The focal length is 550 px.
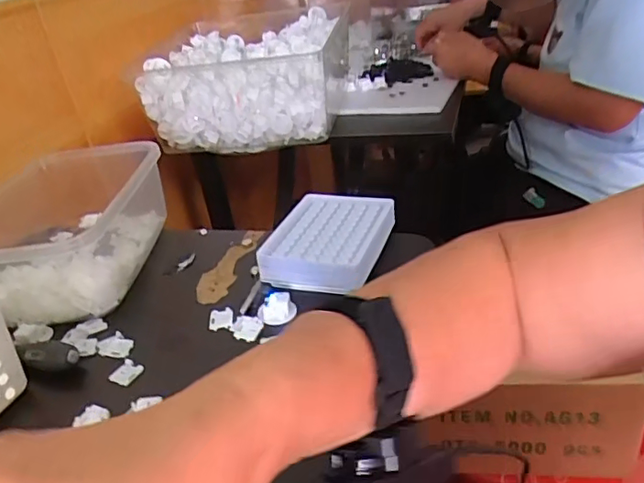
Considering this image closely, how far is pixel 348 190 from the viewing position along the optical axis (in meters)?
0.961

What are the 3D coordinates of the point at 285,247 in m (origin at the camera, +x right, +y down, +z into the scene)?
(-0.034, 0.006, 0.524)

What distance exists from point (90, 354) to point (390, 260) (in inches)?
11.23

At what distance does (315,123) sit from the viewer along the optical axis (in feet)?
2.600

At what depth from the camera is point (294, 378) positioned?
217 mm

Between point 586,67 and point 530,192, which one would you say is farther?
point 530,192

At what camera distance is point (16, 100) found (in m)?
0.741

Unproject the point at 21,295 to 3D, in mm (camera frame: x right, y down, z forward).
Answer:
(-268, 48, 499)

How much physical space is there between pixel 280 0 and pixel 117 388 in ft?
4.287

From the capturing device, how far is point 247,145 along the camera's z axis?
81.4 cm

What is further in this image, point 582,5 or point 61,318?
point 582,5

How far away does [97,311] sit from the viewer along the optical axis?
0.513 meters

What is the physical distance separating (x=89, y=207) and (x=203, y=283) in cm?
25.5

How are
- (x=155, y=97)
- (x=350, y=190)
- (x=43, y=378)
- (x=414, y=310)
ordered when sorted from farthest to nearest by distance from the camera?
(x=350, y=190), (x=155, y=97), (x=43, y=378), (x=414, y=310)

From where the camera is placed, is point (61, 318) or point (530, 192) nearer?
point (61, 318)

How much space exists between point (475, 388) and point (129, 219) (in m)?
0.490

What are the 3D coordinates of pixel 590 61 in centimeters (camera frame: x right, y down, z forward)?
(38.6, -25.8, 79.2)

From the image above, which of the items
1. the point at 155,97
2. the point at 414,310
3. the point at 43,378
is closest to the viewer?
the point at 414,310

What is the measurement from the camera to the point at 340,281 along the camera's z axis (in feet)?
1.591

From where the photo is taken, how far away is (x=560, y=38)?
36.04 inches

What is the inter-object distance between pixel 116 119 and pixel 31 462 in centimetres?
71.9

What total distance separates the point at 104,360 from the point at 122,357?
0.016m

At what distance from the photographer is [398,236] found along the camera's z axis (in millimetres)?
567
